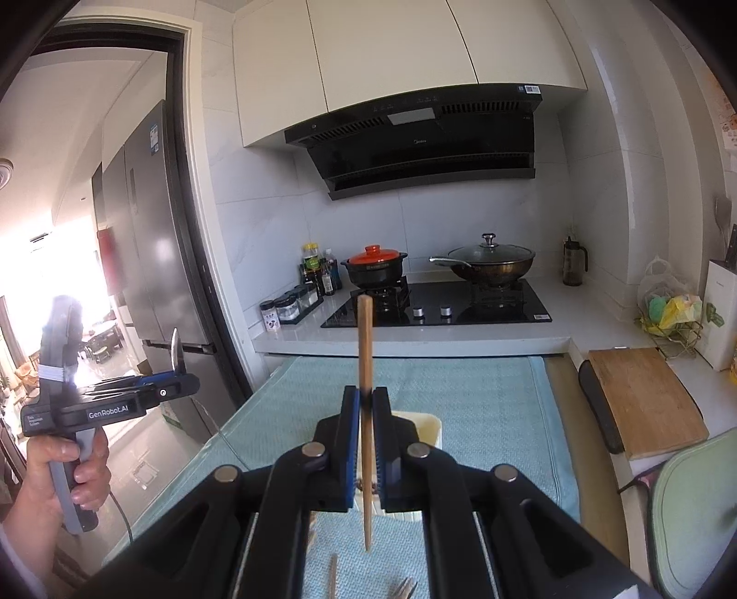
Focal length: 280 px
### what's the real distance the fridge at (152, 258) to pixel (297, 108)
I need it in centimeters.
Straight line: 86.1 cm.

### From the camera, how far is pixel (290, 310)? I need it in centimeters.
The depth is 105.4 cm.

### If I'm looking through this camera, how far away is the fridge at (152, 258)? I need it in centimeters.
96.7 cm.

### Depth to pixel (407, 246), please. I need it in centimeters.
It's 125.4 cm away.

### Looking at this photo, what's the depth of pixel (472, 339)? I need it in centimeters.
It's 71.3 cm away.

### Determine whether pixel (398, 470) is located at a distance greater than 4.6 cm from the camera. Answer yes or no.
yes

